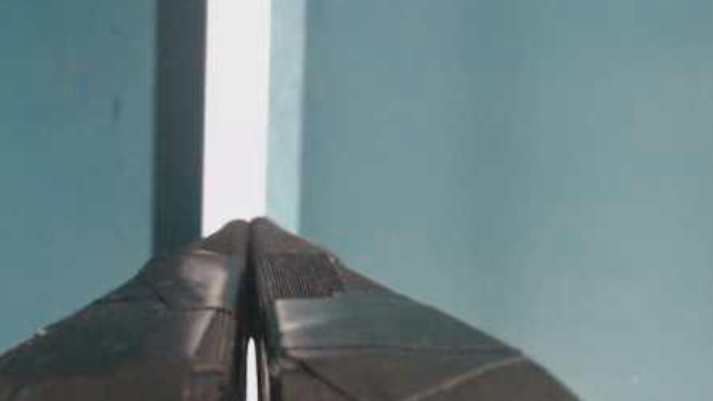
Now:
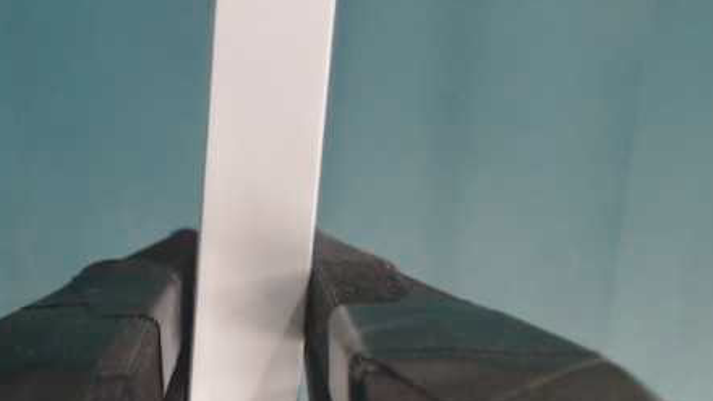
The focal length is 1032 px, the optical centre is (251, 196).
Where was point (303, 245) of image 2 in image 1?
moved
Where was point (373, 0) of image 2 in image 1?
[360, 20]
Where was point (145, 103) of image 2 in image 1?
[12, 203]
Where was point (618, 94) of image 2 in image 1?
out of view
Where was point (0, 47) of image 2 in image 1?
out of view
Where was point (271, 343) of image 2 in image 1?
moved
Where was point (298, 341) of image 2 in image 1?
moved
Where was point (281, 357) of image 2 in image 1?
moved
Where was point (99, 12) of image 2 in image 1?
out of view
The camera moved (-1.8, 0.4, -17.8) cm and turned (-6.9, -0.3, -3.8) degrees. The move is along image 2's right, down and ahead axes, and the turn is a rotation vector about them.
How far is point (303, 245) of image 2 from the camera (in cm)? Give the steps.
In image 1: it moved, so can't triangulate
Depth by eye ≈ 13.4 cm
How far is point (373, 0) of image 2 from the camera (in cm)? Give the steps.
In image 1: (360, 20)
Lens distortion: small
Without the rotation = (360, 20) rotated by (6.9, 0.3, 3.8) degrees = (385, -103)
Shift in y = -103 - 0 = -103 px
Pixels from centre = -103 - 196 = -299 px
Depth = (focal length * move down - pixels from centre * move ahead) / shift = (1032 * 0.4 - (-299) * (-17.8)) / (-103) = (412.8 - 5322.2) / (-103) = -4909.4 / (-103) = 47.7 cm
